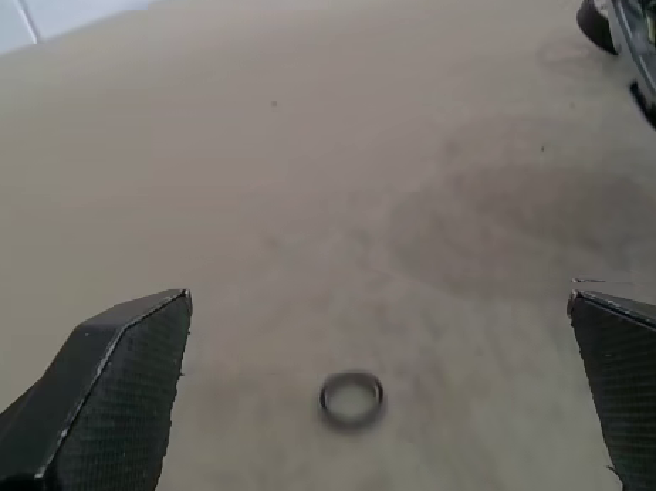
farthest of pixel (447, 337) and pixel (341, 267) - Pixel (341, 267).
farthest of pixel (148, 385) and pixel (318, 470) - Pixel (318, 470).
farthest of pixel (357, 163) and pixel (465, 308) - Pixel (357, 163).
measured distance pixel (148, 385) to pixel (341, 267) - 13.1 cm.
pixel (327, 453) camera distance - 14.8 cm.
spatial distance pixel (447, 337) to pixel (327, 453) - 5.3 cm.
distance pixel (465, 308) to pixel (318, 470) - 7.2 cm.
